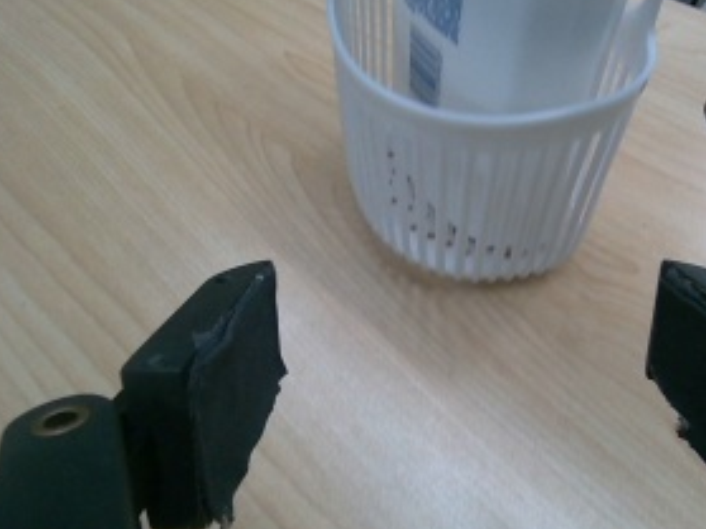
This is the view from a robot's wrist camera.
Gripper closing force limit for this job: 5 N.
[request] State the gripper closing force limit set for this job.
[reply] 5 N
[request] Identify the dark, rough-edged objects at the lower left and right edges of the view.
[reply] They are the fingers of the gripper.
[request] Which one is more distant from the lens: the spot at (259,64) or the basket @ (489,198)?
[reply] The spot at (259,64)
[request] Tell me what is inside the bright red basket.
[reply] The basket is white, not red; it holds a white item with blue markings.
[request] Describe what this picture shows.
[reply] A white slatted plastic basket holding a white item with blue markings stands on a light wood-grain surface, with dark gripper fingers in the foreground.
